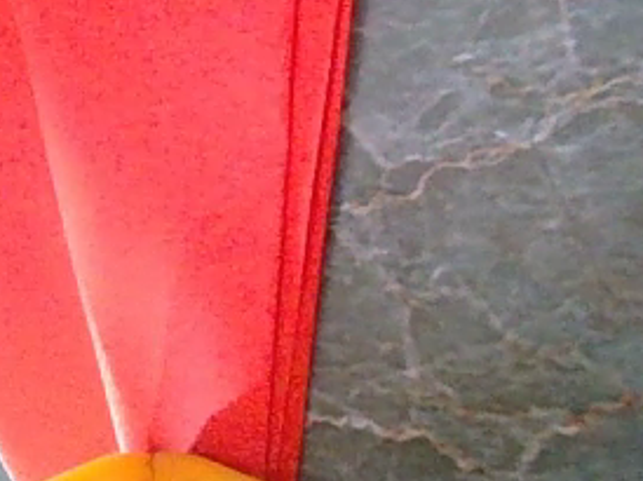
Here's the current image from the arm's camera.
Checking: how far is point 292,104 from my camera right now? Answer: 3.2 in
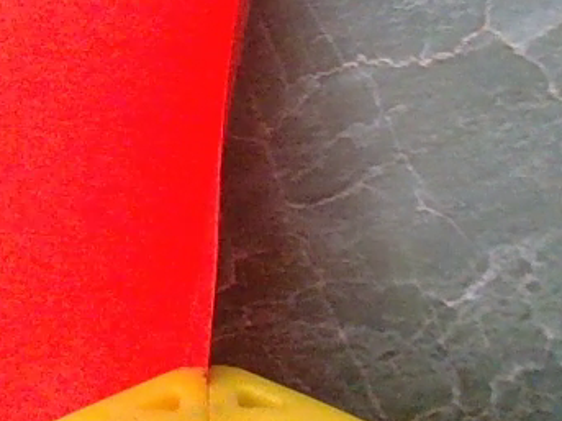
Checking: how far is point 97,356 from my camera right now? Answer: 4.7 in
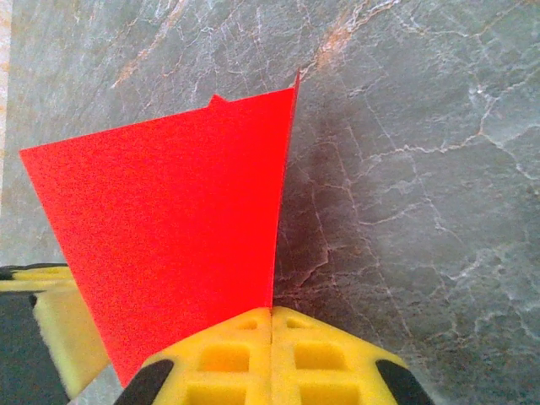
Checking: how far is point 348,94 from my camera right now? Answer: 4.4 in
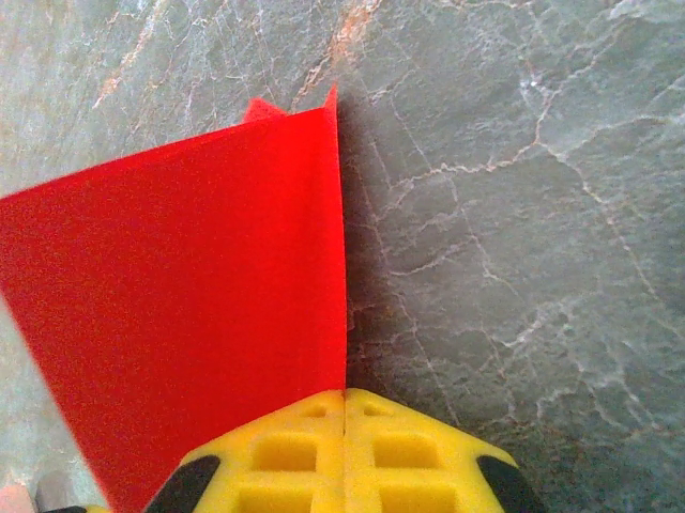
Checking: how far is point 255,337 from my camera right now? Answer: 4.5 in
